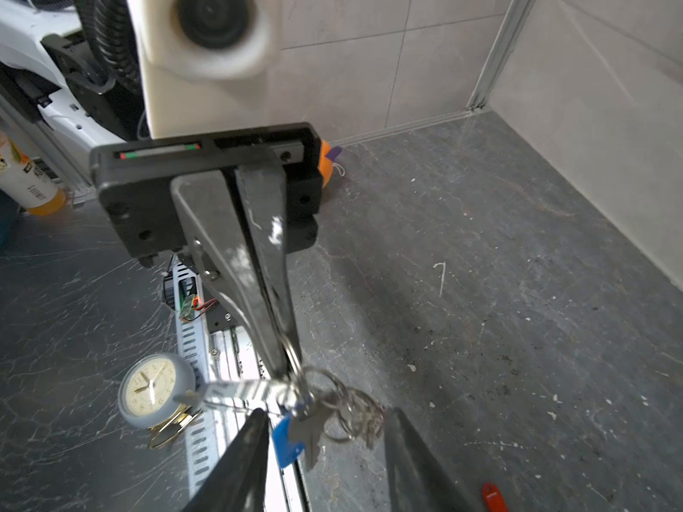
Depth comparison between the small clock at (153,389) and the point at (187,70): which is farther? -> the small clock at (153,389)
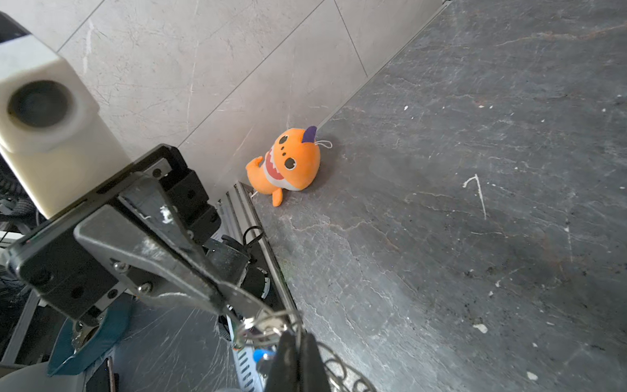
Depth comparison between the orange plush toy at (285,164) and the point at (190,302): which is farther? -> the orange plush toy at (285,164)
